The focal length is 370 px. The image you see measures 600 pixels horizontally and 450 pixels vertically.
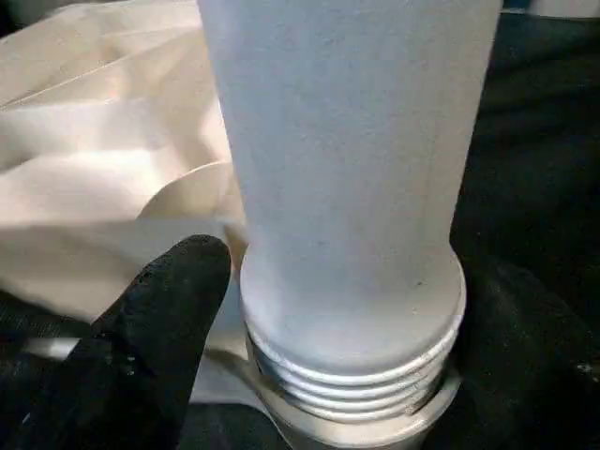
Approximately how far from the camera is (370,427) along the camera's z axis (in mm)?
76

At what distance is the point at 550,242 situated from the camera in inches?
7.46

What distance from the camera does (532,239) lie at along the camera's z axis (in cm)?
19.2

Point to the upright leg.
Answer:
(347,169)
